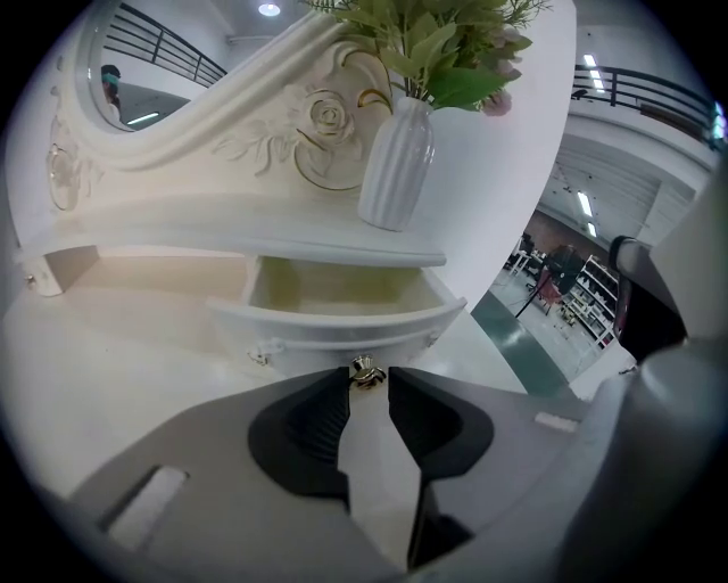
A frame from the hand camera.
Question: What's the z-distance of the vase from the camera? Report lengths in millimetres. No need to be exact.
Answer: Approx. 133mm

Question: Could you check which is nearer to the camera, point (511, 228) or point (264, 147)?
Answer: Point (264, 147)

